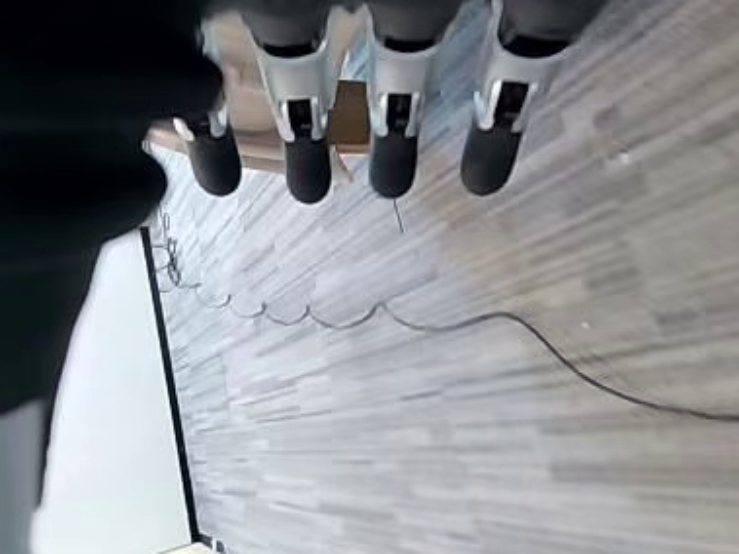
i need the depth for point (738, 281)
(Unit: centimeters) ~67.1 cm
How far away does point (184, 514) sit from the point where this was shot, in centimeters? ~222.2 cm
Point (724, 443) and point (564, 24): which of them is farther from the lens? Point (724, 443)
